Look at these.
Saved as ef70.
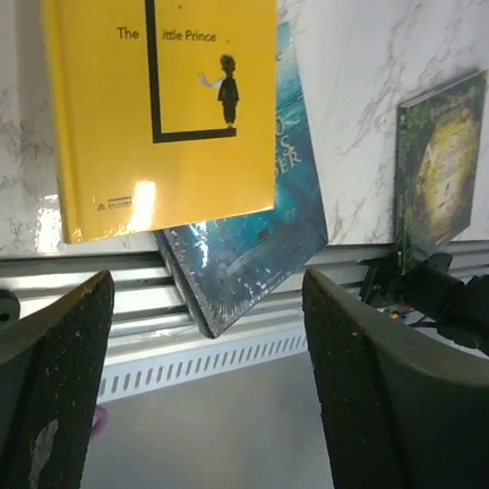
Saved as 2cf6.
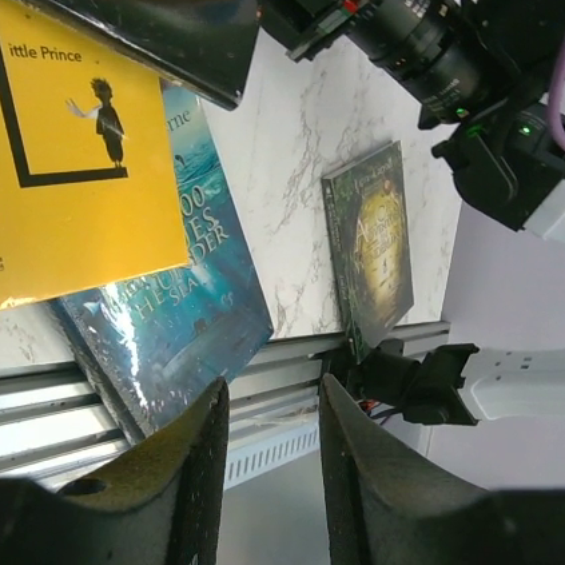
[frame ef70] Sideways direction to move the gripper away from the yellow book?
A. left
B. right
B
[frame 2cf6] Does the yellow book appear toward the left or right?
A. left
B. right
A
